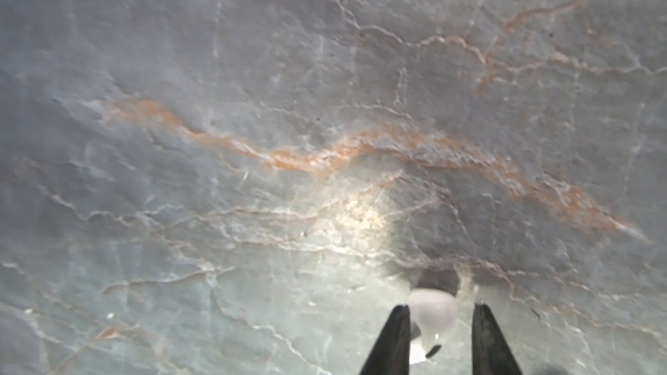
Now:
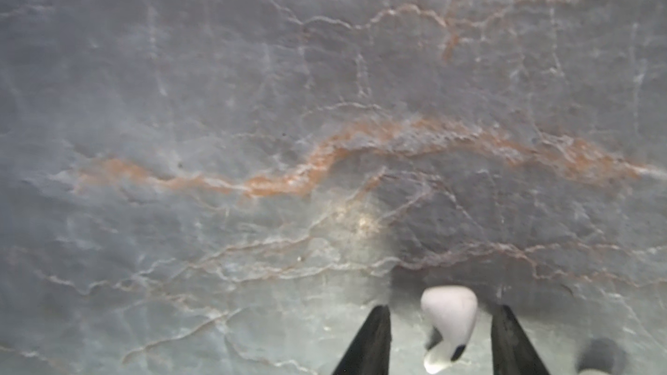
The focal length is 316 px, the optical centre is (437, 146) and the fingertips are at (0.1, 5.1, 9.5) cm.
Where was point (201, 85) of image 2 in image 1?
[252, 56]
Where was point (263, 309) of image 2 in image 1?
[255, 272]
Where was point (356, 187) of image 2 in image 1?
[371, 182]
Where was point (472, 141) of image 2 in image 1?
[484, 166]
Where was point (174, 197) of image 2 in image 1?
[199, 151]
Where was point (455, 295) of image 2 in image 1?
[440, 299]
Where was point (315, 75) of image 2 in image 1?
[360, 75]
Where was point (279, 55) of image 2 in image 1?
[332, 50]
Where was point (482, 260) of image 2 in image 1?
[468, 273]
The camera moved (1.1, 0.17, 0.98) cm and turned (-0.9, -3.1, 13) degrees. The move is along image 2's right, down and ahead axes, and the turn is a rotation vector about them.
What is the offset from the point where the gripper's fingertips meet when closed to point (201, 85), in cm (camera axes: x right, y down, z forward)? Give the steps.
In image 1: (252, 56)
Lens distortion: small
Without the rotation = (252, 56) rotated by (0.9, 3.1, -13) degrees = (258, 94)
Disparity in x = 258 − 201 = 57 px
Pixels from centre = 258 − 437 = -179 px
Depth = (focal length × move right − pixels from centre × move ahead) / disparity = (316 × 1.1 − (-179) × 0.98) / 57 = (347.6 − (-175.42)) / 57 = 523.02 / 57 = 9.2 cm
Right of the camera = (x − centre x) × depth / focal length = (201 − 437) × 9.2 / 316 = -6.9 cm
Down from the camera = (y − centre y) × depth / focal length = (85 − 146) × 9.2 / 316 = -1.8 cm
From the fingertips = (right, down, depth) − fingertips = (-6.9, -1.8, 9.2) − (0.1, 5.1, 9.5) = (-7.0, -6.9, -0.3) cm
Between the fingers? no
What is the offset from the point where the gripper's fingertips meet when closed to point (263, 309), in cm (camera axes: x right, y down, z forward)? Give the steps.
In image 1: (255, 272)
Lens distortion: small
Without the rotation = (255, 272) rotated by (0.9, 3.1, -13) degrees = (309, 298)
Disparity in x = 309 − 263 = 46 px
Pixels from centre = 309 − 437 = -128 px
Depth = (focal length × move right − pixels from centre × move ahead) / disparity = (316 × 1.1 − (-128) × 0.98) / 46 = (347.6 − (-125.44)) / 46 = 473.04 / 46 = 10.3 cm
Right of the camera ≈ -5.7 cm
Down from the camera ≈ 5.0 cm
From the fingertips = (right, down, depth) − fingertips = (-5.7, 5.0, 10.3) − (0.1, 5.1, 9.5) = (-5.8, -0.1, 0.8) cm
Between the fingers? no
